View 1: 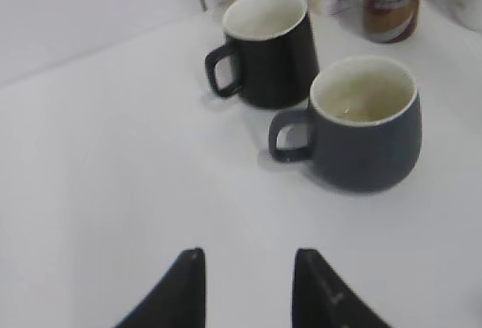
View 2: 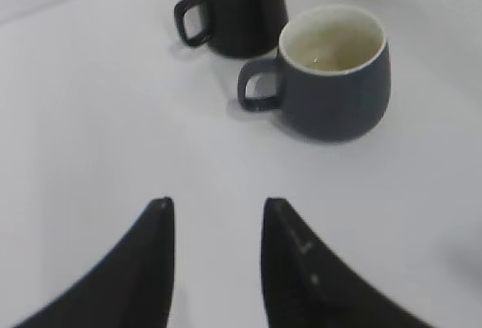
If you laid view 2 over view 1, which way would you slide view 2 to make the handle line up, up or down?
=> down
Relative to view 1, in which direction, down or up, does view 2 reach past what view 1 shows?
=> down
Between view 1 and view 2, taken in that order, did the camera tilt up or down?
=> down
